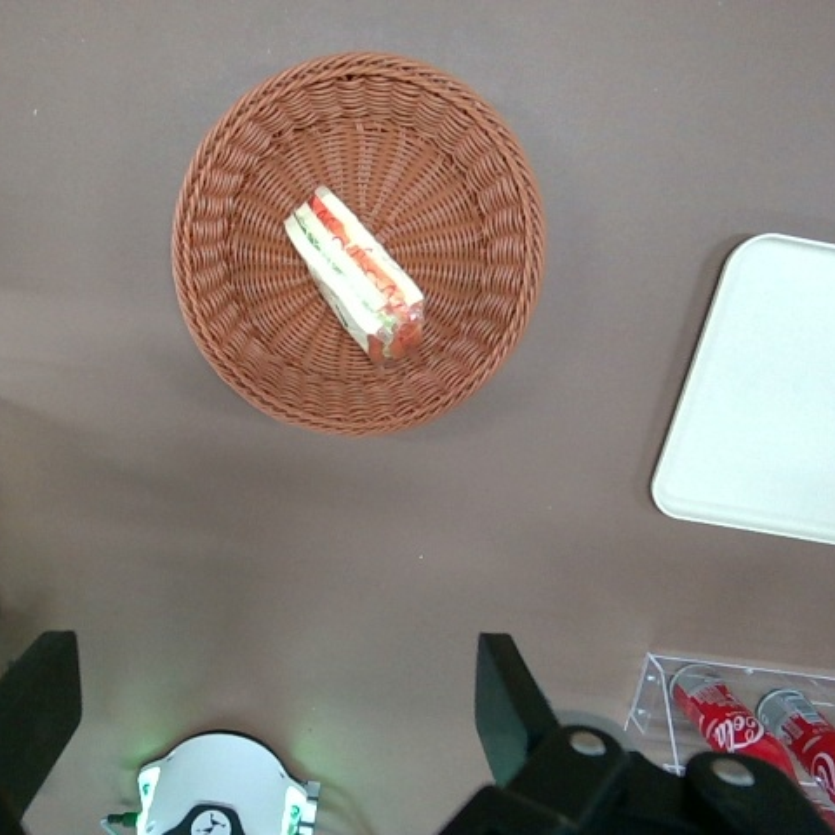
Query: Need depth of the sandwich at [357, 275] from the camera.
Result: The depth is 48.7 cm.
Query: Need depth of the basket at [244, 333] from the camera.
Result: The depth is 58.4 cm.
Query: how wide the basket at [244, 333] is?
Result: Around 29.1 cm, I'd say.
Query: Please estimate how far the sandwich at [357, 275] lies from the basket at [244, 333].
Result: Just about 13.8 cm.
